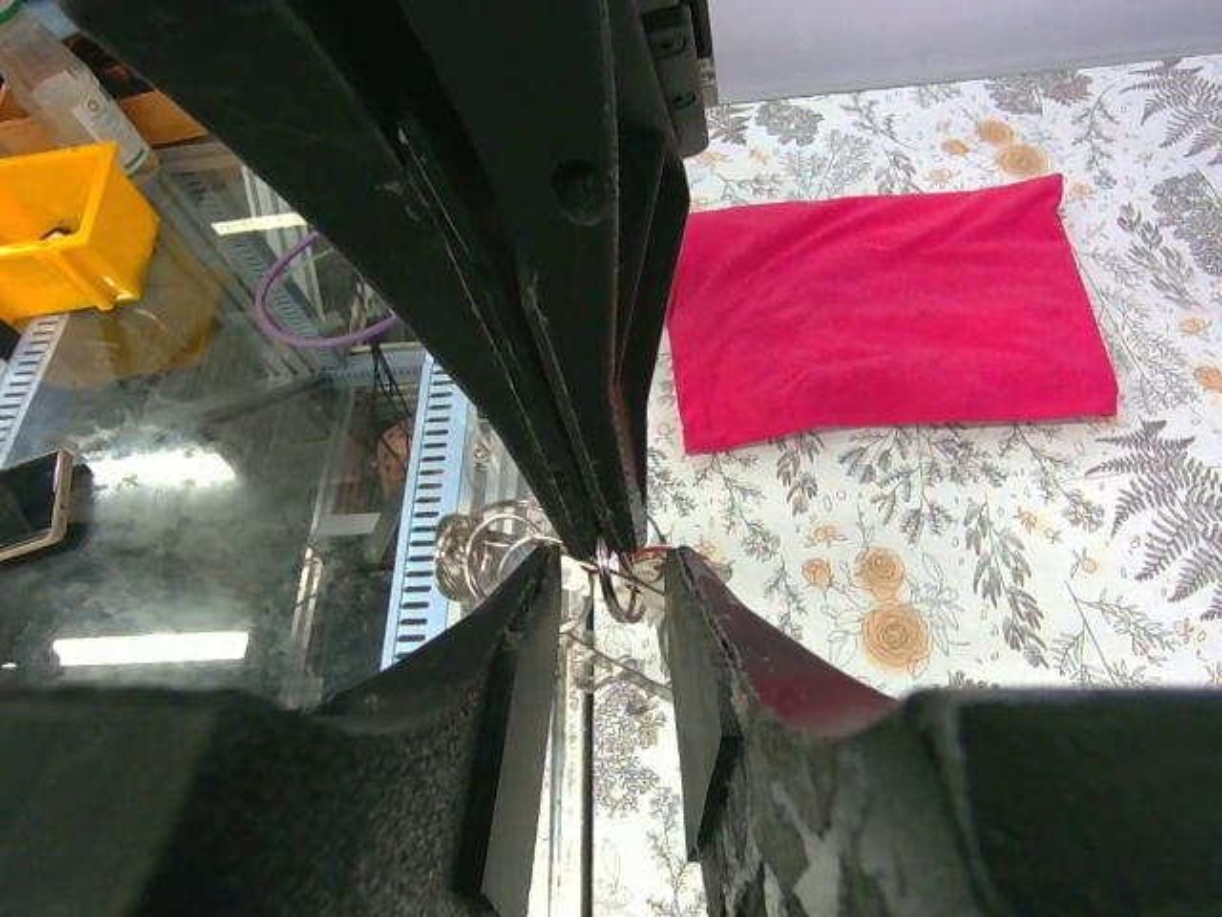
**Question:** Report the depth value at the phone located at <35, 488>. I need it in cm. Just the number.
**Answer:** 54.7

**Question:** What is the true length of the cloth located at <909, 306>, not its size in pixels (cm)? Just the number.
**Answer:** 29.3

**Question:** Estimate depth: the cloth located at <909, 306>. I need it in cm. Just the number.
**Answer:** 53.6

